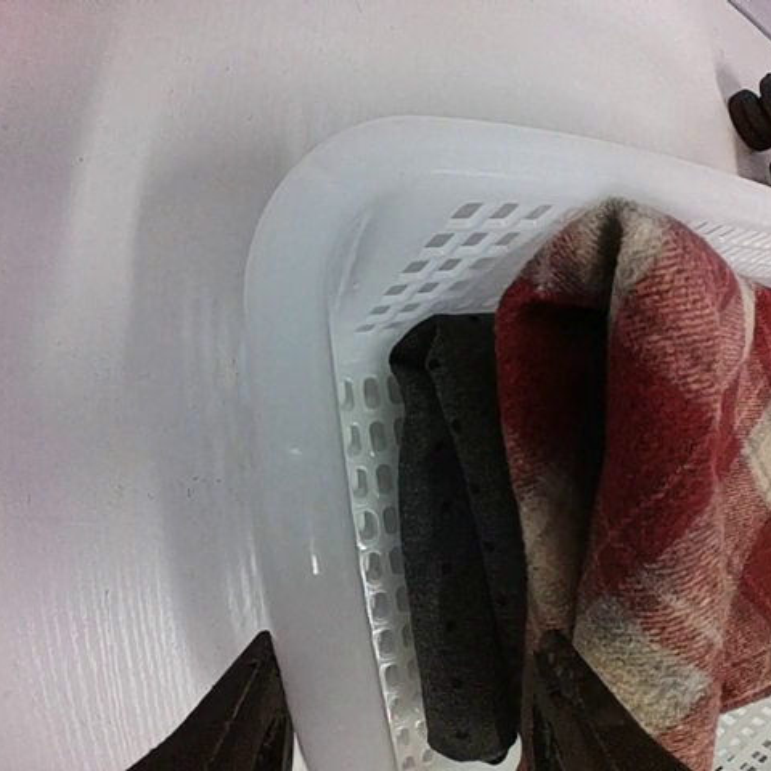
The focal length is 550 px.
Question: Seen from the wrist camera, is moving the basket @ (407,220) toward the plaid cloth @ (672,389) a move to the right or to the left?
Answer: Right.

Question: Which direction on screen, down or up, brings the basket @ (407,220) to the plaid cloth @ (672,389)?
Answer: Down.

